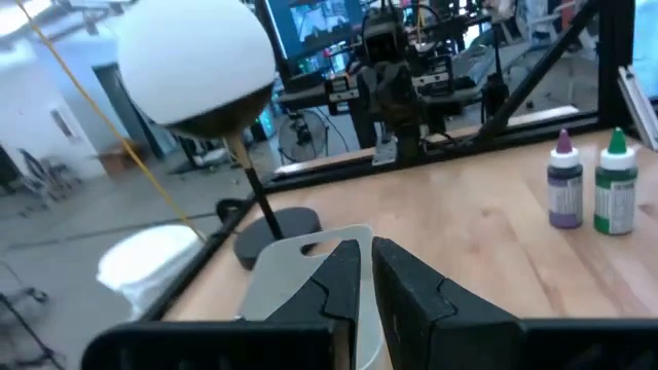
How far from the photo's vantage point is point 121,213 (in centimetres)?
391.2

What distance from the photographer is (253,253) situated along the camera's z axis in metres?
0.519

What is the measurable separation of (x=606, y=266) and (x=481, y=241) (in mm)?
127

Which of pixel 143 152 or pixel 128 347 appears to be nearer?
pixel 128 347

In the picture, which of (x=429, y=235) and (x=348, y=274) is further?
(x=429, y=235)

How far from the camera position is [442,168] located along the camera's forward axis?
654mm

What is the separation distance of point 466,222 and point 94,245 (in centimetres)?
379.9

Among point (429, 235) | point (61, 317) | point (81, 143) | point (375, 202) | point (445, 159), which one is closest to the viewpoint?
point (429, 235)

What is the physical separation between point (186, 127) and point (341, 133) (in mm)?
2971

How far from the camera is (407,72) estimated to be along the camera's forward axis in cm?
44.6

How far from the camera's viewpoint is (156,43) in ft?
1.244

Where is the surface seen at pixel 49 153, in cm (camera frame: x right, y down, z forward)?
(-450.2, -56.6, 526.6)

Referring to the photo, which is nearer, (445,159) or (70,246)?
(445,159)

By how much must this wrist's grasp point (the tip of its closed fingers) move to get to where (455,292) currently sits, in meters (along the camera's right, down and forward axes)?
(0.015, 0.002, -0.042)

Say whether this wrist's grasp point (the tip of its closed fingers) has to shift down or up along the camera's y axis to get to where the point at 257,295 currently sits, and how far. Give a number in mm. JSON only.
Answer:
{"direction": "down", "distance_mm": 90}

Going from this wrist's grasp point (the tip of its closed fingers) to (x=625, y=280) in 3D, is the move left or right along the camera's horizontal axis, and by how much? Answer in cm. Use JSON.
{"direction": "right", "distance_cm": 27.3}

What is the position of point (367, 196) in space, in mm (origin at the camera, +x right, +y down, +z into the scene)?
(69, 15, 638)

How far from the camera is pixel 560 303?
1.034ft

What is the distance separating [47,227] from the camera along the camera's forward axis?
4284 millimetres

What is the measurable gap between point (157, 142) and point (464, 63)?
5428 mm

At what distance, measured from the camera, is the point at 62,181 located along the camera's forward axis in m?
5.358

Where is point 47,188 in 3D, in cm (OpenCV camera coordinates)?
(-456.1, -0.7, 529.6)

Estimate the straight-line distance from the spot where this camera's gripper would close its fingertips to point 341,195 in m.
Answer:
0.567

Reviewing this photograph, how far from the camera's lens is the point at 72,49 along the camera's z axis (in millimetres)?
4862

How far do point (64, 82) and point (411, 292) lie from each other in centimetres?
668.5

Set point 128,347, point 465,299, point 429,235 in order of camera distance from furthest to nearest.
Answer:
point 429,235 → point 465,299 → point 128,347

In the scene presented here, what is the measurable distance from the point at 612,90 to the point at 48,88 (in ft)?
22.033
